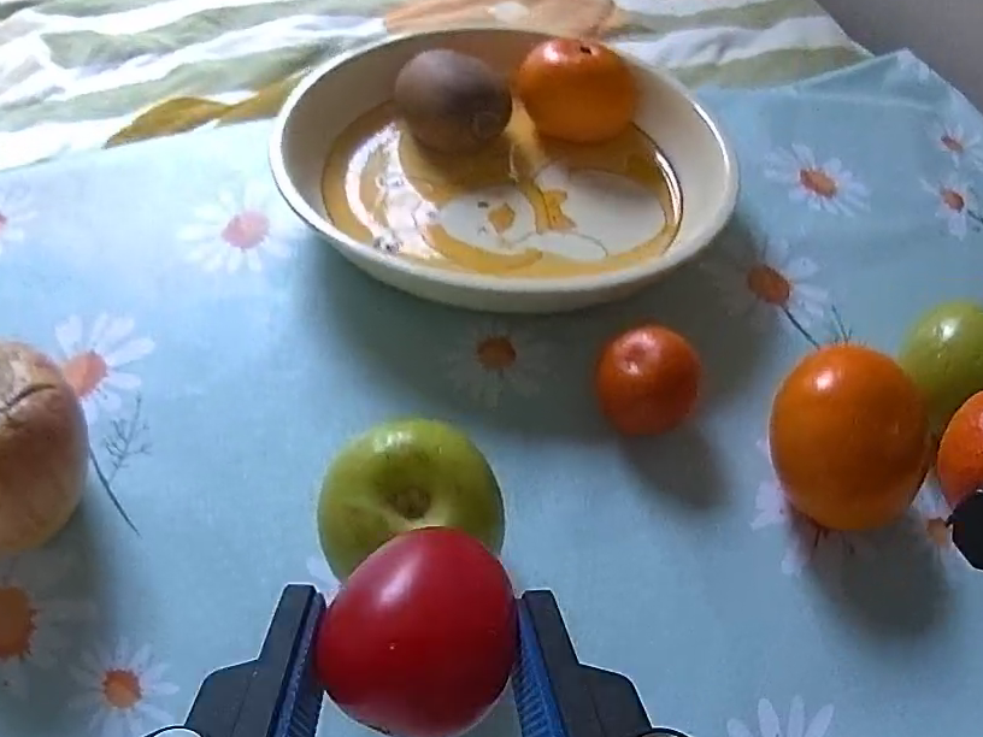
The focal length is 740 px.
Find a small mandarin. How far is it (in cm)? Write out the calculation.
Pixel: (649, 379)
Edge pixels: (631, 329), (666, 433)
Size in the image = √((666 - 631)² + (433 - 329)²) = 110 px
Physical size ≈ 3.6 cm
Distance = focal length · physical size / size in the image = 740 · 3.6 / 110 = 24.2 cm
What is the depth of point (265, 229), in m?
0.312
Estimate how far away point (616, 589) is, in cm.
21.9
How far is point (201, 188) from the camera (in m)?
0.330
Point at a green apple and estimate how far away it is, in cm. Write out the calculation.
Pixel: (408, 490)
Edge pixels: (315, 510), (494, 476)
Size in the image = √((494 - 315)² + (510 - 476)²) = 182 px
Physical size ≈ 4.8 cm
Distance = focal length · physical size / size in the image = 740 · 4.8 / 182 = 19.5 cm
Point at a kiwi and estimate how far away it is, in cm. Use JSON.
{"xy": [451, 99], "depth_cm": 30.5}
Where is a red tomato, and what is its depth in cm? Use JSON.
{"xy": [418, 634], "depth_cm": 10.2}
